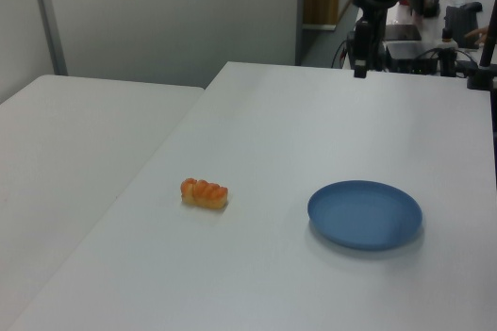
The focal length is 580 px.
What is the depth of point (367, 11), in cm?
96.1
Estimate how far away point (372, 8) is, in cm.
95.5
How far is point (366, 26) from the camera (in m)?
0.947
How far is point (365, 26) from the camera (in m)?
0.947
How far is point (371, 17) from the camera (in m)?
0.964
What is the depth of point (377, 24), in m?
0.981
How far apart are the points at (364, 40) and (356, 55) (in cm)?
2.8
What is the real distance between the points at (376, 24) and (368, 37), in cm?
4.9
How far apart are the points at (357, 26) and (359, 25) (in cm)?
0.3
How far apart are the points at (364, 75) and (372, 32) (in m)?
0.073
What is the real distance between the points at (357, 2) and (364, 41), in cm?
6.9
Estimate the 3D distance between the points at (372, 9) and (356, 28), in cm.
4.2
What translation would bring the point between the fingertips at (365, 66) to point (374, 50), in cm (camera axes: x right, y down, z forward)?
2.3, -3.5, 1.9
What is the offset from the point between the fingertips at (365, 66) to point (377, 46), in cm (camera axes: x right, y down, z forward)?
2.7, -4.0, 1.3
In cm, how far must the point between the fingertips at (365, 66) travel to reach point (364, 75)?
5.1
